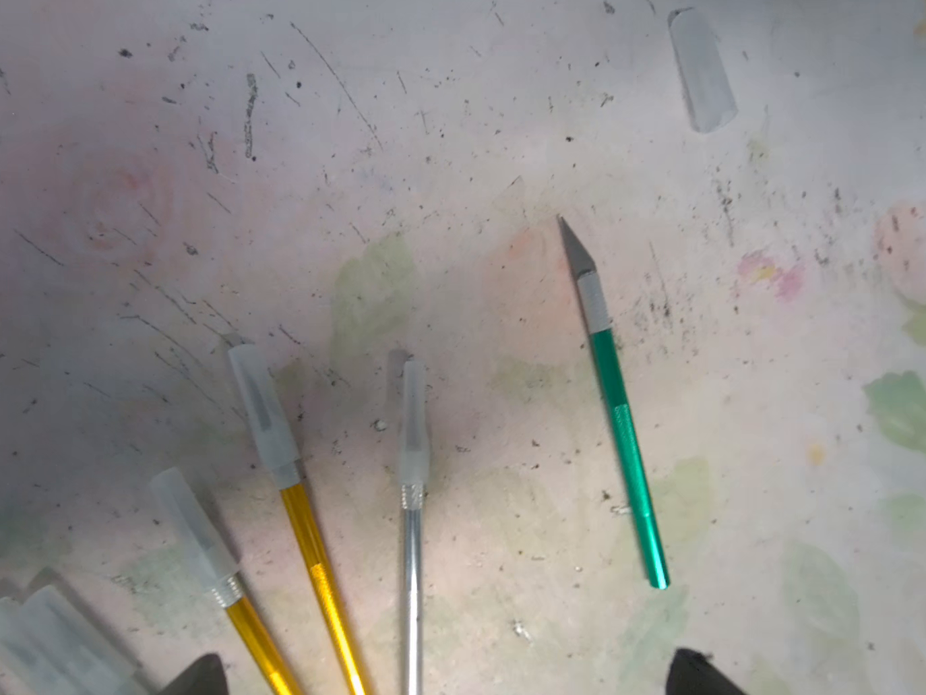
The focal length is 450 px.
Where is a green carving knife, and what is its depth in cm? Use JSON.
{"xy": [579, 260], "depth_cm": 16.5}
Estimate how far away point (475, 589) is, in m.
0.17
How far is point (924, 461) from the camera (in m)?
0.18
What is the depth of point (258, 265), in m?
0.16
